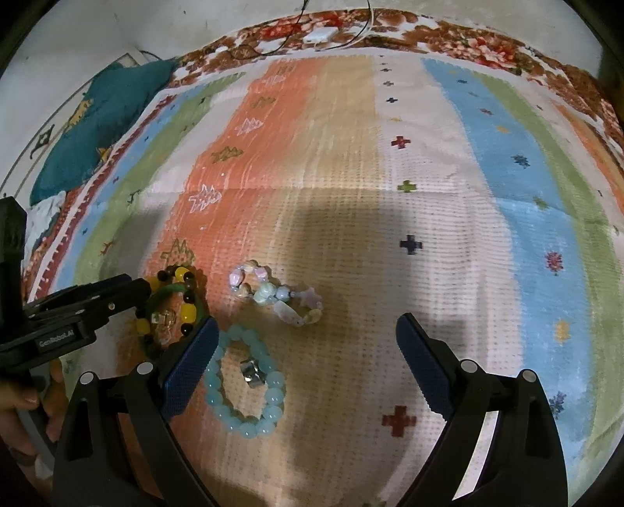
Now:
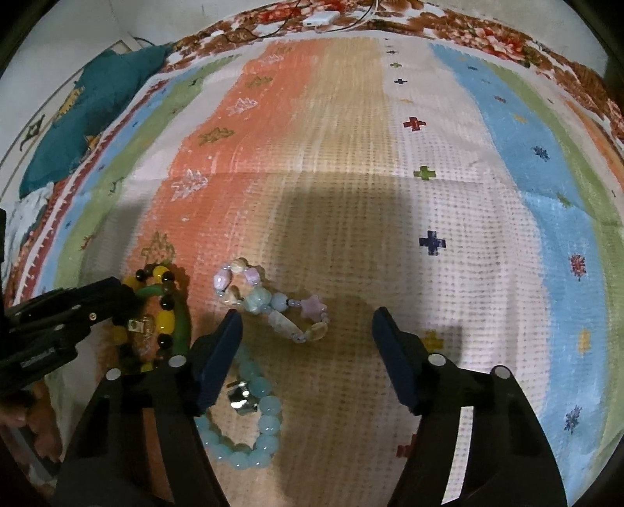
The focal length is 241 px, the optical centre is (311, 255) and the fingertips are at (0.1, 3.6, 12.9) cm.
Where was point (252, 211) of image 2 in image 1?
[261, 221]
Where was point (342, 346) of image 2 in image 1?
[334, 329]
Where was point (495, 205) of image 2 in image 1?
[469, 211]
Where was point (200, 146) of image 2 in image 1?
[213, 164]
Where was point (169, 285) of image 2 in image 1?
[190, 283]
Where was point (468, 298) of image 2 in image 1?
[442, 290]
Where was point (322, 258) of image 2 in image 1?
[318, 259]
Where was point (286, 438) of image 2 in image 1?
[288, 409]
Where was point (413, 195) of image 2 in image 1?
[395, 206]
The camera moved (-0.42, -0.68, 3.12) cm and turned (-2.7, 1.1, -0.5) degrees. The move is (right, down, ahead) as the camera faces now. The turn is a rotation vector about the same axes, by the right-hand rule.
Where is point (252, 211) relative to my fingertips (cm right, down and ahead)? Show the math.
Match in image 1: (261, 221)
Lens distortion: small
With the camera's turn undone = (261, 221) rotated by (2.7, -1.1, 0.5) degrees = (256, 209)
Disparity in x = 256 − 252 = 4 px, too small to triangulate
Depth by eye ≈ 16.0 cm
Right of the camera ≈ -4.0 cm
Down from the camera ≈ -3.1 cm
Offset = (right, down, depth) − fingertips = (-4.0, -3.1, 16.0) − (0.1, 3.6, 12.9) = (-4.1, -6.7, 3.1) cm
Between the fingers? no
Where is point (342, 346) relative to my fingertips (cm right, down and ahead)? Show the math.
Match in image 1: (334, 329)
Lens distortion: too large to triangulate
Depth by eye ≈ 11.4 cm
Right of the camera ≈ 1.6 cm
Down from the camera ≈ 4.6 cm
Offset = (right, down, depth) − fingertips = (1.6, 4.6, 11.4) − (0.1, 3.6, 12.9) = (1.5, 1.0, -1.5) cm
Between the fingers? yes
